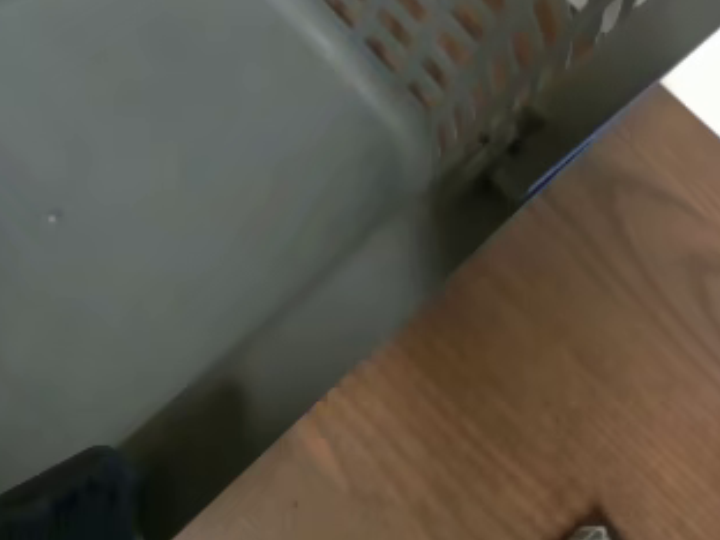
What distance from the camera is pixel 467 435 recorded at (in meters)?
0.420

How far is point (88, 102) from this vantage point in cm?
38.9

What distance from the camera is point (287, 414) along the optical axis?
0.138 meters

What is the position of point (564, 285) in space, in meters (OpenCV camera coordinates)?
(0.127, 0.009, 0.455)

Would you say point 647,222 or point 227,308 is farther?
point 647,222

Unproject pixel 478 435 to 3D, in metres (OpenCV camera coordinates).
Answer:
(0.067, 0.092, 0.420)

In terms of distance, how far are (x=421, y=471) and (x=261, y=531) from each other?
0.280 feet

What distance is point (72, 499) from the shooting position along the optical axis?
9.3cm

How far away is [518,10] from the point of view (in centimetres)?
31.5

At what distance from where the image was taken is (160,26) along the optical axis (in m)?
0.407

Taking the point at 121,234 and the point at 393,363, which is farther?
the point at 393,363

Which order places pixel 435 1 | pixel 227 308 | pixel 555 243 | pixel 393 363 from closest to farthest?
1. pixel 435 1
2. pixel 227 308
3. pixel 393 363
4. pixel 555 243

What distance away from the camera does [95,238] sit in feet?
1.236

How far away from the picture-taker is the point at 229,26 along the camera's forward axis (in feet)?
1.367

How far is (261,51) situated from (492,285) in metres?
0.187

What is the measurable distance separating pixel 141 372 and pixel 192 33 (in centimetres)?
17.8

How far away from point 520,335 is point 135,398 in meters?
0.210

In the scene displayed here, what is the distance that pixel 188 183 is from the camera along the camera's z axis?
1.287 ft

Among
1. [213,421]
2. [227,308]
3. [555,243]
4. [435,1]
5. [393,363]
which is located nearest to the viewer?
[213,421]

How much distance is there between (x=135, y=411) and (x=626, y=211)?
31.7 centimetres

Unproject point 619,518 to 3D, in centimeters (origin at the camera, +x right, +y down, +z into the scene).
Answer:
(14.9, 14.3, 42.0)

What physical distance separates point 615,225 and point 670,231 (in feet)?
0.137
